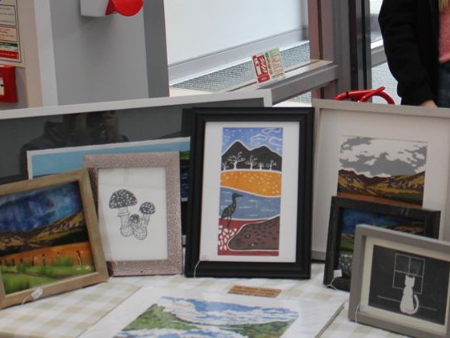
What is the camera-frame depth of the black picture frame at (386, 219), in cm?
186.1
